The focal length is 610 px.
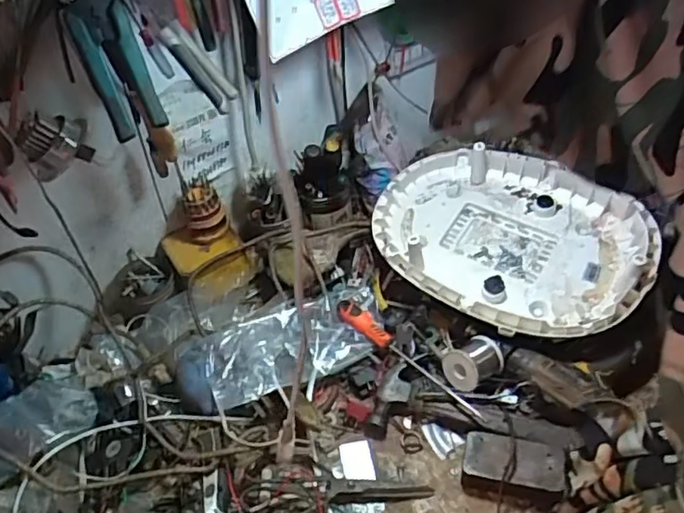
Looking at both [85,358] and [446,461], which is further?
[85,358]

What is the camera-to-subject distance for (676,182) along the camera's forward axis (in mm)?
333

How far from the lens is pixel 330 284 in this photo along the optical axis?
0.859 metres

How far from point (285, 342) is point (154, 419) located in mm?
178

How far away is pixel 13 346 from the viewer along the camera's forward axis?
74.1 cm

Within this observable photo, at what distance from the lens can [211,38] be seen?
0.685 metres

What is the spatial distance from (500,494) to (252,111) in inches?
21.43

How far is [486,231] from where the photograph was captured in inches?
32.88

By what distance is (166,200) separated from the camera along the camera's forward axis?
2.710 feet

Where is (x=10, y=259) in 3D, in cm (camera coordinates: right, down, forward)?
(-41.2, 0.3, 73.7)

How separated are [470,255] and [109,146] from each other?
483 mm

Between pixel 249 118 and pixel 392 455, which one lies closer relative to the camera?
pixel 392 455

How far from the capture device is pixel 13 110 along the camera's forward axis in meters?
0.636

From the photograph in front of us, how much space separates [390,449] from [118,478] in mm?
298

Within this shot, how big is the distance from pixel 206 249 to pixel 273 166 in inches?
6.11

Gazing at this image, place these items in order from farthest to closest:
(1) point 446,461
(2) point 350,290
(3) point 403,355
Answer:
(2) point 350,290 → (3) point 403,355 → (1) point 446,461

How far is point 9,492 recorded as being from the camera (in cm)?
58.5

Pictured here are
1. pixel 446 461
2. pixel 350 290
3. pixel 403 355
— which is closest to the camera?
pixel 446 461

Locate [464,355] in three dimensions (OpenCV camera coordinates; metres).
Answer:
(0.139, 0.114, 0.699)

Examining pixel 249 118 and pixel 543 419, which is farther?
pixel 249 118

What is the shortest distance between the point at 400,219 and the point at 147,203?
0.345 metres

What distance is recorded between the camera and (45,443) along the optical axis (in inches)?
24.19

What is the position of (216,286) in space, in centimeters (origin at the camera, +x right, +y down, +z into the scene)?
(-17.2, 4.1, 81.8)
